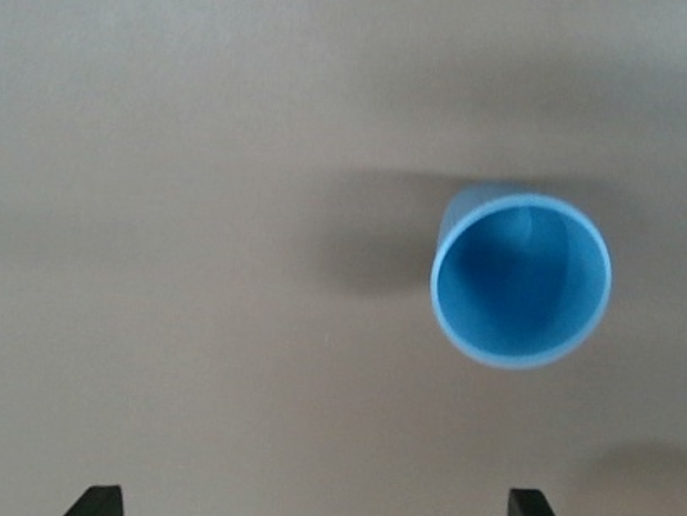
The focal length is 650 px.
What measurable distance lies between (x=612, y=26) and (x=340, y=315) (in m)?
0.232

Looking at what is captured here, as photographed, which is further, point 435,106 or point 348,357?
point 348,357

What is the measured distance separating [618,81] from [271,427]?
0.311m

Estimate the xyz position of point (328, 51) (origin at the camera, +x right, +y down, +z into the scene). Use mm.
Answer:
(-8, -116, 372)

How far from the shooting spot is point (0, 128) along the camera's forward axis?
39.3 cm

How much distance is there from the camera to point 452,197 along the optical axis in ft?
1.287

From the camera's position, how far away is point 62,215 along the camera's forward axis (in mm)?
408

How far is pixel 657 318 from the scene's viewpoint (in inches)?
16.24

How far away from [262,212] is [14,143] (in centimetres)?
15.4

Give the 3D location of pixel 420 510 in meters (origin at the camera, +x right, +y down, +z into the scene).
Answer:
(0.056, 0.183, 0.465)

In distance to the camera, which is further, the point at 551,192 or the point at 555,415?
the point at 555,415

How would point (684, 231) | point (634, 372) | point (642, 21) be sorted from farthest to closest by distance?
1. point (634, 372)
2. point (684, 231)
3. point (642, 21)

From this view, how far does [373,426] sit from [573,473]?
146mm

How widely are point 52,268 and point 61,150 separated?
77mm

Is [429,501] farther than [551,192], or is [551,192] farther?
[429,501]

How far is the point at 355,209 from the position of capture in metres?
0.399

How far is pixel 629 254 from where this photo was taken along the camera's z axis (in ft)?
1.315

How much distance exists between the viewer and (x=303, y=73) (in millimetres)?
376

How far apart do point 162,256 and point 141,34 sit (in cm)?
13.1

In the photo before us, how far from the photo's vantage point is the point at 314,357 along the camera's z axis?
430mm

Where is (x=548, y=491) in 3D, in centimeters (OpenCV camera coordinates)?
(14.7, 16.7, 45.6)

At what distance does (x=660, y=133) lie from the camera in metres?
0.378

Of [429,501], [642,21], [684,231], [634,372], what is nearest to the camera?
[642,21]
